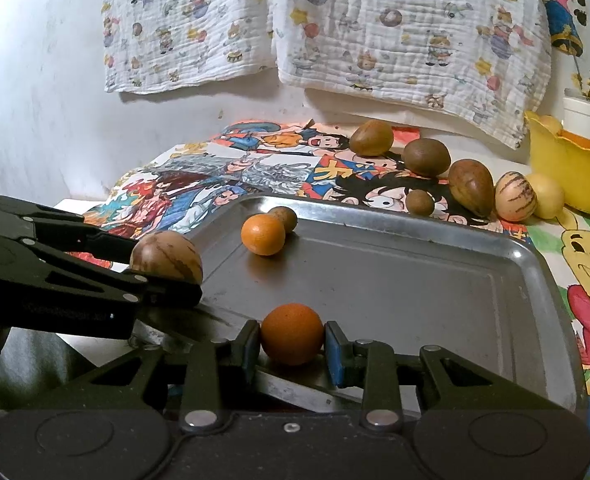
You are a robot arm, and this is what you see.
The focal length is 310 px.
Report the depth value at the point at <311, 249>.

About 0.253 m

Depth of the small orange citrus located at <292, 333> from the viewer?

About 0.131 m

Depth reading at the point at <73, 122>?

About 0.789 m

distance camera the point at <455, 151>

About 0.463 m

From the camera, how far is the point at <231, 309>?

About 0.201 m

